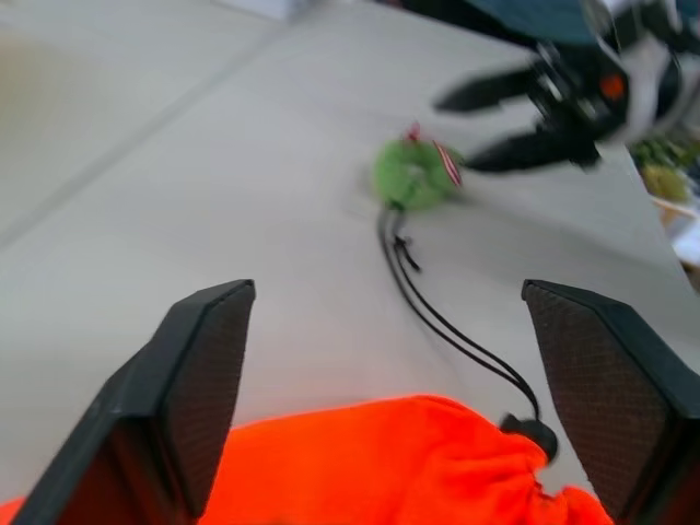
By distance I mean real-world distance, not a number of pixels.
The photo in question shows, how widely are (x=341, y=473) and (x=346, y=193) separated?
179 millimetres

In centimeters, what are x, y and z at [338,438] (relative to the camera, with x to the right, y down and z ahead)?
(-0.5, 6.6, 16.2)

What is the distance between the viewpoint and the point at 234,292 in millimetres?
90

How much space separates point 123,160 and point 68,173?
3.1cm

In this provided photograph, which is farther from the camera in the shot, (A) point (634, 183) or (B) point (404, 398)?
(A) point (634, 183)

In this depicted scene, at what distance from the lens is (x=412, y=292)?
235 mm

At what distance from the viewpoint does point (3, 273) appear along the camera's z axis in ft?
0.64

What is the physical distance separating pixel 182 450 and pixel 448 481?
12.1 cm

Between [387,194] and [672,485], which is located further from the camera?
[387,194]

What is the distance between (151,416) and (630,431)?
0.232 ft

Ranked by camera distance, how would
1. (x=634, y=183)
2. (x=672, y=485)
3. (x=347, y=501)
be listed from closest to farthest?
(x=672, y=485) < (x=347, y=501) < (x=634, y=183)

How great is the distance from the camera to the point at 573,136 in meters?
0.27

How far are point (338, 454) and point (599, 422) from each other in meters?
0.11

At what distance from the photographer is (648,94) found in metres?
0.25

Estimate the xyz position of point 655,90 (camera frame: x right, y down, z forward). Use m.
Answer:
(0.176, -0.100, 0.247)

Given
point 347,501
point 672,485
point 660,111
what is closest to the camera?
point 672,485

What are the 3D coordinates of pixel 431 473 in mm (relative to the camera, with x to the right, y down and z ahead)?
(29, 77, 157)

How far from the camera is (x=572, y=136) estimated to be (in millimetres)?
272

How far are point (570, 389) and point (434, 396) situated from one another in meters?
0.10

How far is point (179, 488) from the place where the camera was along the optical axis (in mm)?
66

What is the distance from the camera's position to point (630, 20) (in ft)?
0.78

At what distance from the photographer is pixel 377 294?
0.750 feet
